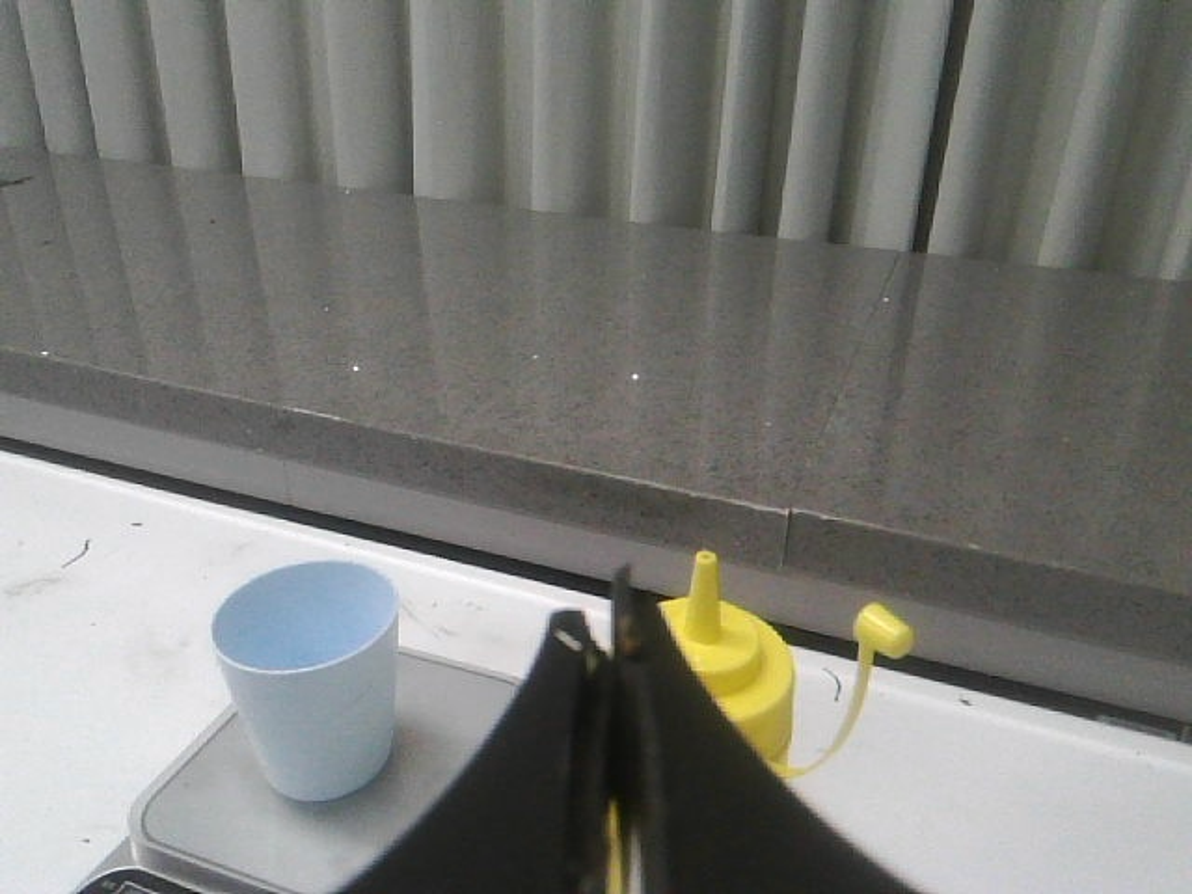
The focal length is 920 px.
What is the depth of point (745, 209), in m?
1.130
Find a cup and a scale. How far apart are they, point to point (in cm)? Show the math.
Cup: pixel (304, 637), depth ≈ 40.9 cm
Scale: pixel (213, 829), depth ≈ 38.7 cm
Gap in the image plane ≈ 8.1 cm
Depth gap = 40.9 - 38.7 = 2.2 cm
Total distance = √(gap in the image plane² + depth gap²) = √(8.1² + 2.2²) = 8.4 cm
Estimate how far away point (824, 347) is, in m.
0.765
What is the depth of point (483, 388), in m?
0.670
